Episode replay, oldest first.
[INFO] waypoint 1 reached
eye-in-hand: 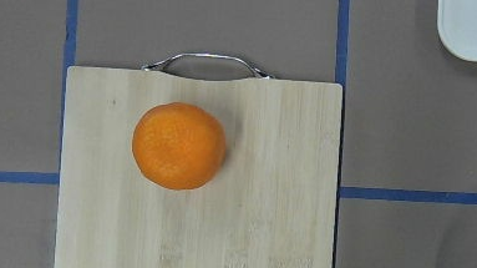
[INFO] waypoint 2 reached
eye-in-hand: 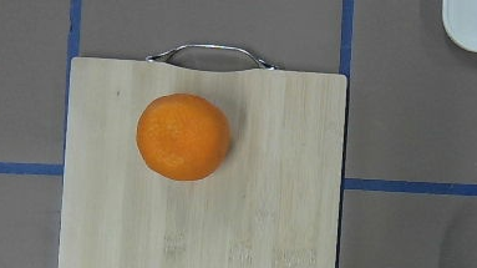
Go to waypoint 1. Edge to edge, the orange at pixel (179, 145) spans 73 millimetres.
